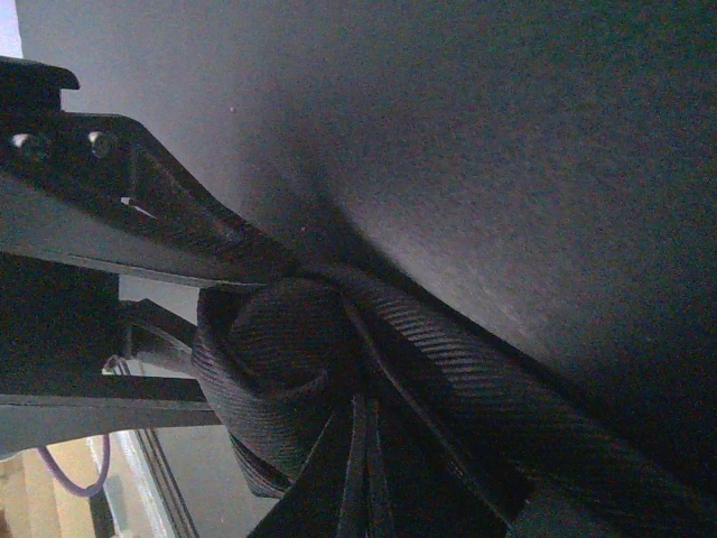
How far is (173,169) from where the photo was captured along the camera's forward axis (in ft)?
0.404

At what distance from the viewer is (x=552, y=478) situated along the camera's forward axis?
68 millimetres

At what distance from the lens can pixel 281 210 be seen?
0.120 m

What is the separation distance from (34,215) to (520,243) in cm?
9.3

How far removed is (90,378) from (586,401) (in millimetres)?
112

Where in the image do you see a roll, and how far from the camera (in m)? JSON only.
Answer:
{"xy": [280, 336], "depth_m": 0.097}

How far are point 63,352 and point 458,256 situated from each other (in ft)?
0.376

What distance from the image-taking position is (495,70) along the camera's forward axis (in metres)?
0.066

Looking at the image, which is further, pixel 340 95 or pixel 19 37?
pixel 19 37

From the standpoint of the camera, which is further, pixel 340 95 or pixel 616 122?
pixel 340 95

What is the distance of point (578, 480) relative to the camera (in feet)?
0.214

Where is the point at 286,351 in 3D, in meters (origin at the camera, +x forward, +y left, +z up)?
(0.096, 0.015, -0.018)

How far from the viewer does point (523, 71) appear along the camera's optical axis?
0.062 m

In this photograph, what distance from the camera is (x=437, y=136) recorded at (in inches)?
3.01

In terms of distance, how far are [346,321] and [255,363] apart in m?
0.022

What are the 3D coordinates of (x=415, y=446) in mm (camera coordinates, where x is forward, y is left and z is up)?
(68, -10, -27)

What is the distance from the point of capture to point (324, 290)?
96 millimetres

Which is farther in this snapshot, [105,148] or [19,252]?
[105,148]
